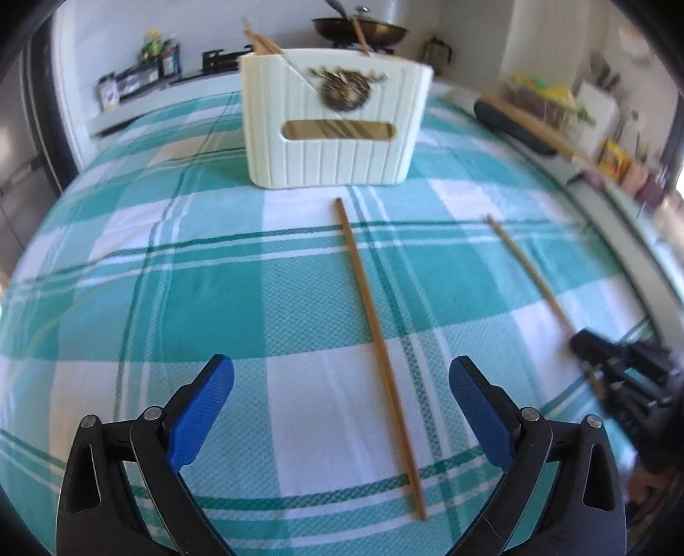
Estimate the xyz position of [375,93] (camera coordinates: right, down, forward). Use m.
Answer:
(0.028, -0.149, 0.167)

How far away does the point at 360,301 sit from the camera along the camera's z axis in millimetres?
163

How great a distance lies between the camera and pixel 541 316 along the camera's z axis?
167 mm

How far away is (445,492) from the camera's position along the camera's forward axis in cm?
9.4

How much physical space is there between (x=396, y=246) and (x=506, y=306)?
0.097m

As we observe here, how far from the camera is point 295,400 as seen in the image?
123mm

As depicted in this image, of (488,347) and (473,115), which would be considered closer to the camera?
(488,347)

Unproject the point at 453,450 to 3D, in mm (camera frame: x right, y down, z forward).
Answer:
(60, 88, 108)

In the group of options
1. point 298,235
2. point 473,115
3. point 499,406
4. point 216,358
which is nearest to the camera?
point 499,406

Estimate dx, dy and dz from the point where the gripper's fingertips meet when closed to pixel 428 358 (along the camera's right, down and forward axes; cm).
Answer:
(5.2, 0.8, 1.1)

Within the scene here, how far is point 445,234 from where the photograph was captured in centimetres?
21.1

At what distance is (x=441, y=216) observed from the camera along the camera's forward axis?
0.227m

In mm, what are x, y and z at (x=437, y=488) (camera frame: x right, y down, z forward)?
(50, 103, 96)

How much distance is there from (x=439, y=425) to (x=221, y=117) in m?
0.518

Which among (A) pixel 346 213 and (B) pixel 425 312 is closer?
(B) pixel 425 312

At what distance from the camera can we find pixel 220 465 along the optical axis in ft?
0.317

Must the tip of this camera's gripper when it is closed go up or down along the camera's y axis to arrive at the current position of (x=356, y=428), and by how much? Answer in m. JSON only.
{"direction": "down", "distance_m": 0.038}

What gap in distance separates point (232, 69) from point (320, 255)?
2.290 ft

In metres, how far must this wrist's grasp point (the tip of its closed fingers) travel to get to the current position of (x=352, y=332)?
0.022

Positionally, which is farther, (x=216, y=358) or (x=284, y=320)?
(x=284, y=320)

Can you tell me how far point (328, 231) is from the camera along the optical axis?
19.9cm

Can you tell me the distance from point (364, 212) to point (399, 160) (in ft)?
0.221

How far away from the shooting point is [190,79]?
459 mm

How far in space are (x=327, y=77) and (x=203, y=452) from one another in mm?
249

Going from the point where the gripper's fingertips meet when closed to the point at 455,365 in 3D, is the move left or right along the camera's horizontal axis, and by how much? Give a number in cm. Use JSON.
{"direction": "right", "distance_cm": 5.1}

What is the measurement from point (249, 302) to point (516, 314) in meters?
0.190

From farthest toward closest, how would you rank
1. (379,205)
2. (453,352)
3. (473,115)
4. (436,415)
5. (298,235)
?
(473,115)
(379,205)
(298,235)
(453,352)
(436,415)
